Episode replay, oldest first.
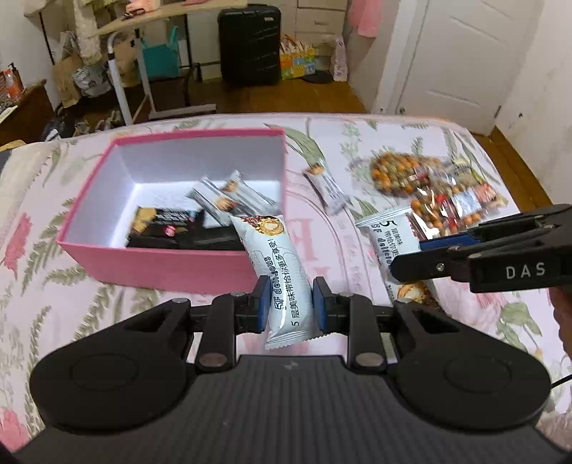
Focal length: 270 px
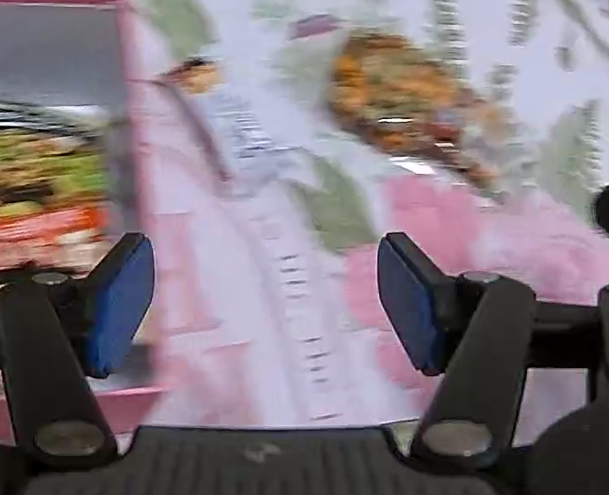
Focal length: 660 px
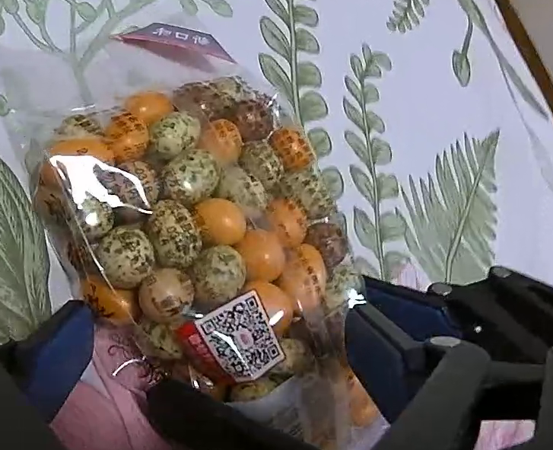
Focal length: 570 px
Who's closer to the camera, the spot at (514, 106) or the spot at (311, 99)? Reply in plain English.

Between the spot at (514, 106) and the spot at (311, 99), the one more in the foreground is the spot at (311, 99).

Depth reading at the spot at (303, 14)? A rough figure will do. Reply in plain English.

The depth of the spot at (303, 14) is 27 cm.

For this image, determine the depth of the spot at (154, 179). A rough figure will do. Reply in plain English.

Relative to the camera, the spot at (154, 179) sits at a depth of 16 cm.

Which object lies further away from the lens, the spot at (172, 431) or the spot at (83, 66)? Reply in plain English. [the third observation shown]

Of the spot at (172, 431) and the spot at (83, 66), the one sitting further away is the spot at (83, 66).

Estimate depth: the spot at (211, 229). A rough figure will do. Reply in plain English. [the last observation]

The picture puts the spot at (211, 229) at a depth of 16 cm.

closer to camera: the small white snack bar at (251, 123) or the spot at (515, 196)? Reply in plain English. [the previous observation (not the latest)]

In the depth comparison of the small white snack bar at (251, 123) and the spot at (515, 196), the closer one is the small white snack bar at (251, 123).

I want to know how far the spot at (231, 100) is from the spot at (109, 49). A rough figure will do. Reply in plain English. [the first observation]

From the spot at (231, 100) to the spot at (109, 49) it is 84 cm.

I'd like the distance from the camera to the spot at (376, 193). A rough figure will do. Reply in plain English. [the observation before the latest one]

The picture puts the spot at (376, 193) at a depth of 43 cm.

